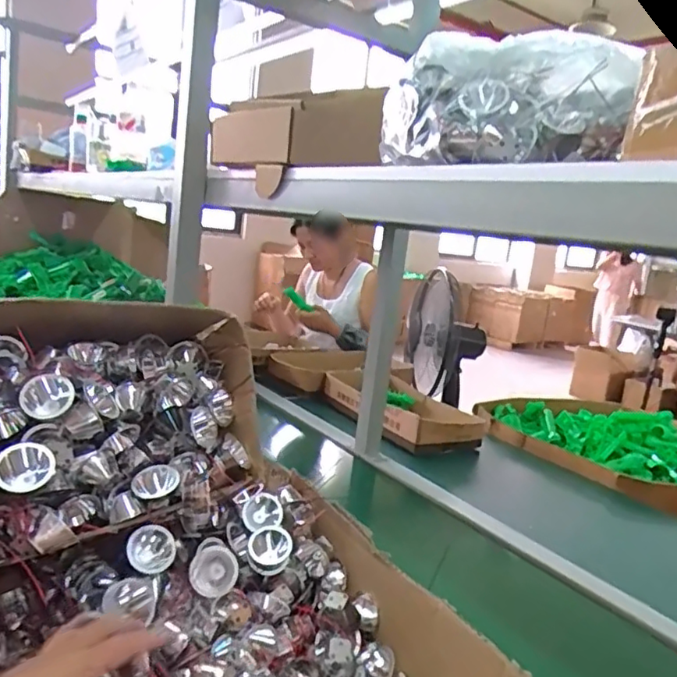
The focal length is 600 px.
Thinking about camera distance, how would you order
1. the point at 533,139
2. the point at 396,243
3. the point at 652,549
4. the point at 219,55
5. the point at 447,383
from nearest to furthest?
the point at 533,139
the point at 219,55
the point at 396,243
the point at 652,549
the point at 447,383

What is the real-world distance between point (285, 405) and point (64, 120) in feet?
2.469

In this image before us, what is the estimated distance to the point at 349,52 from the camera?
1086mm

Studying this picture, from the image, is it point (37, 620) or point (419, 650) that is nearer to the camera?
point (37, 620)

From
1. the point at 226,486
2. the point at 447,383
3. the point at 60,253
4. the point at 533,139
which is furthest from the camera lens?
the point at 447,383

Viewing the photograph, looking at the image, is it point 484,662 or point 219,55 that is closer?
point 484,662

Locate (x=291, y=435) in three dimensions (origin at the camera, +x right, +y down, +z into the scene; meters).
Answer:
(-0.151, 0.311, 1.918)

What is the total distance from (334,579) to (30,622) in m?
0.281

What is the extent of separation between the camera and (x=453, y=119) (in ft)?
1.543

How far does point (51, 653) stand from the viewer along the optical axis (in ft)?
1.287

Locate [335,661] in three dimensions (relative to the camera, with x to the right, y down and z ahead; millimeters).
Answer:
(-2, 285, 529)

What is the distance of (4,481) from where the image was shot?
1.494 ft

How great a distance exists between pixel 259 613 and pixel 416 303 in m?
1.100

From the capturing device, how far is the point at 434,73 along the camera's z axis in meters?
0.497

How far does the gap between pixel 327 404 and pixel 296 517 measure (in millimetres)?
745

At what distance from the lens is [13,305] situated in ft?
1.526

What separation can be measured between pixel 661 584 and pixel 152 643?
99.7 centimetres

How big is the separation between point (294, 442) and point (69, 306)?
1.476m

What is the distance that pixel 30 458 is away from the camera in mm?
467

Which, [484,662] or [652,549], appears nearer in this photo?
[484,662]

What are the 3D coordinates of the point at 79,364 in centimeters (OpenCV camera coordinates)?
(-23.1, 2.3, 53.2)

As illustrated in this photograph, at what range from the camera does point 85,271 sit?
4.524ft

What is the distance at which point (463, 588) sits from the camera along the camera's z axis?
4.155 feet
